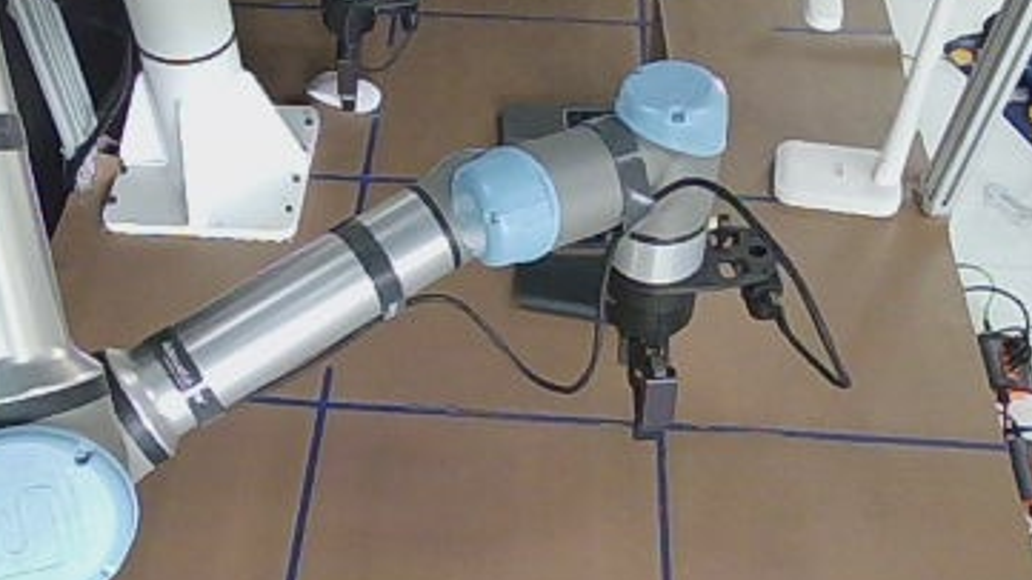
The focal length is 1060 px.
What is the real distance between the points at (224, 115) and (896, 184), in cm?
90.7
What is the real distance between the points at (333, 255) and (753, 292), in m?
0.328
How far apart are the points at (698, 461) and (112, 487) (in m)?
0.762
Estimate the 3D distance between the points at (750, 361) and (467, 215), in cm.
67.0
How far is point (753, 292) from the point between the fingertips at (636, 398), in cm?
17.2
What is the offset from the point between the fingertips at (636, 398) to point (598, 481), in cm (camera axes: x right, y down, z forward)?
-0.4, 8.4, 22.8
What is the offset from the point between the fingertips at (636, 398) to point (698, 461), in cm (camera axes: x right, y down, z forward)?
11.2, 6.1, 24.2
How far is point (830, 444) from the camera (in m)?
1.224
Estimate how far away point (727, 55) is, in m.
1.655
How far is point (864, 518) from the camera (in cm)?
117.0
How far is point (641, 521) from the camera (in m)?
1.162
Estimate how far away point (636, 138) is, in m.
0.712
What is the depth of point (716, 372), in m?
1.286
